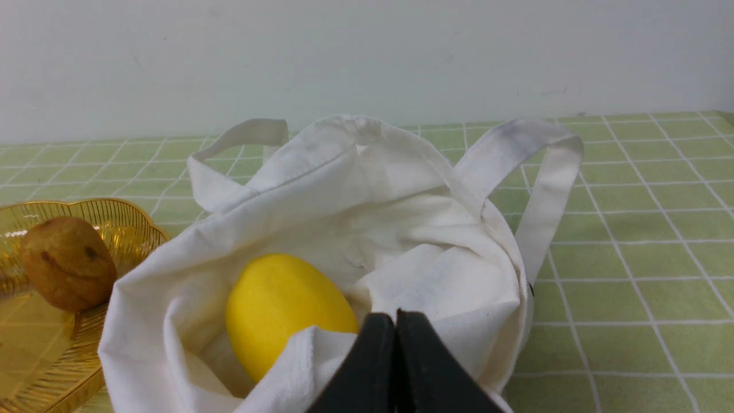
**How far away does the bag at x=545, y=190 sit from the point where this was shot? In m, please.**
Roughly 0.384m

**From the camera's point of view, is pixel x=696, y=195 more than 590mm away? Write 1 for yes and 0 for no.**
0

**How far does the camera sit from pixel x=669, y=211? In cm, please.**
Roughly 43.5cm

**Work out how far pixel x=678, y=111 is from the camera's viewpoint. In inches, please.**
Roughly 23.3in

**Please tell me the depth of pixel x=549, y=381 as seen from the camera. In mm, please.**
Roughly 113mm

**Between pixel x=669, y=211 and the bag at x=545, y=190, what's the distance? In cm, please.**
Roughly 13.2cm

